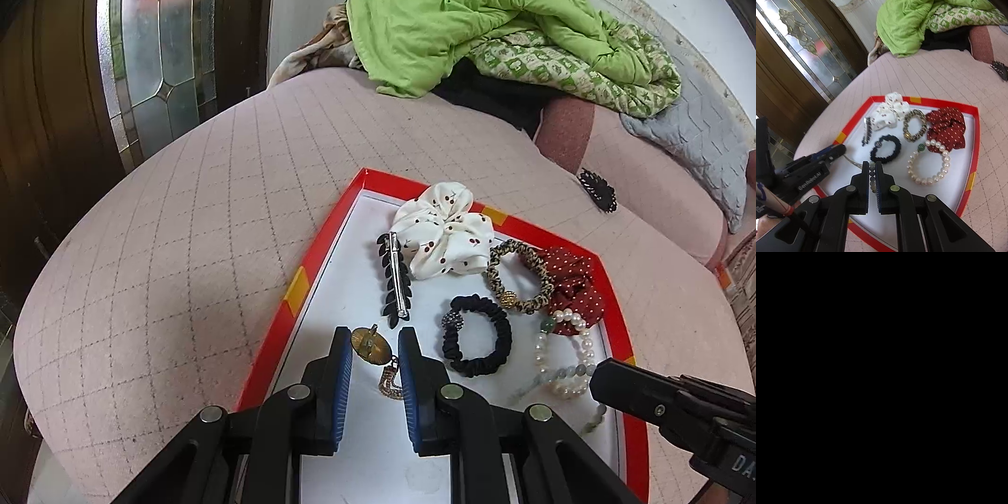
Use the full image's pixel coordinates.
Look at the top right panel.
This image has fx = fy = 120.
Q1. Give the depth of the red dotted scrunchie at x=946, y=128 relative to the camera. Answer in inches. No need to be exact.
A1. 6

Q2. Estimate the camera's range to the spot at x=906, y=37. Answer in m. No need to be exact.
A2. 0.43

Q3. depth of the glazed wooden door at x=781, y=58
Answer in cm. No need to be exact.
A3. 46

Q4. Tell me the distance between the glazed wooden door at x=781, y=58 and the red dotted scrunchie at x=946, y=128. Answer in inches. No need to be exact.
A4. 36

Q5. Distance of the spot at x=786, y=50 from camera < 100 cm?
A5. Yes.

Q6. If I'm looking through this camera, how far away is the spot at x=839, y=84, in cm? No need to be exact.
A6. 86

